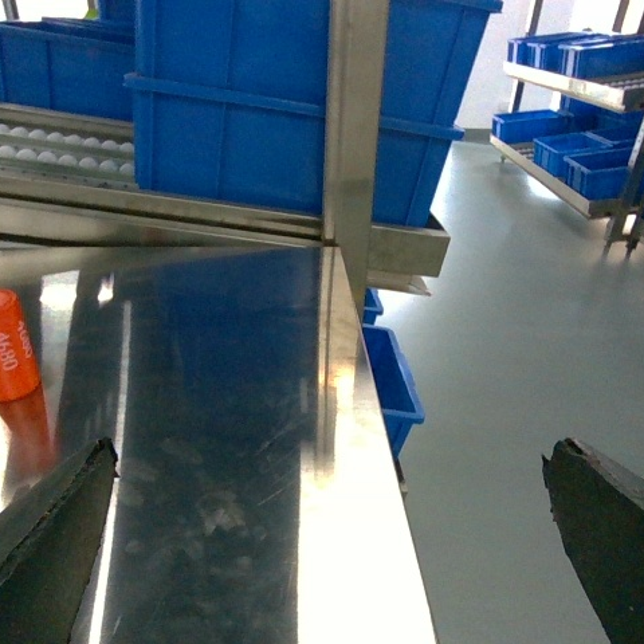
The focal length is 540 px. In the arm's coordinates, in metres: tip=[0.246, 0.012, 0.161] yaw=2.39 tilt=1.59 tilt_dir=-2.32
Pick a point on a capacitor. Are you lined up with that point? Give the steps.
Capacitor: pixel (2, 346)
Spot straight below the gripper: below the picture
Offset right in the picture ≈ -0.234 m
Offset up in the picture ≈ 0.284 m
Picture right, in the arm's axes = (cos(yaw), sin(yaw)) = (cos(2.39), sin(2.39)) = (-0.731, 0.683)
Picture up, in the arm's axes = (-sin(yaw), cos(yaw)) = (-0.683, -0.731)
Move = offset right × picture right + offset up × picture up = -0.234 × (-0.731, 0.683) + 0.284 × (-0.683, -0.731) = (-0.023, -0.367) m
New position = tip + move = (0.246, 0.012) + (-0.023, -0.367) = (0.223, -0.355) m
Distance to move = √((-0.023)² + (-0.367)²) = 0.368 m
Lined up (within 0.02 m)? 0.368 ≥ 0.02, so no
